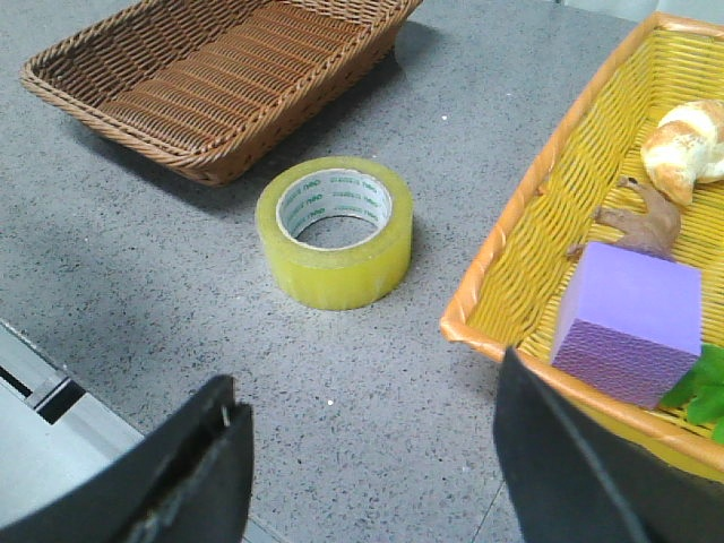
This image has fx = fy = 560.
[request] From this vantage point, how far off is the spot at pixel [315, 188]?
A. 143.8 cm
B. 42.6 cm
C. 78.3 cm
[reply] B. 42.6 cm
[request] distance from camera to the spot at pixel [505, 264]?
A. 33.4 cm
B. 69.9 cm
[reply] A. 33.4 cm
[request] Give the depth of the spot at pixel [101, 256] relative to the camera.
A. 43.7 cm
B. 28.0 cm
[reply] A. 43.7 cm
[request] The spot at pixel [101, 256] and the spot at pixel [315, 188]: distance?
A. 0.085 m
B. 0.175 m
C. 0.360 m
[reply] B. 0.175 m
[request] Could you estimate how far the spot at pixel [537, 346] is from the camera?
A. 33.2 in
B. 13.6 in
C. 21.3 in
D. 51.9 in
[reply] B. 13.6 in
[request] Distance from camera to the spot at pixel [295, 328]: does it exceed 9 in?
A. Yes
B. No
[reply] A. Yes
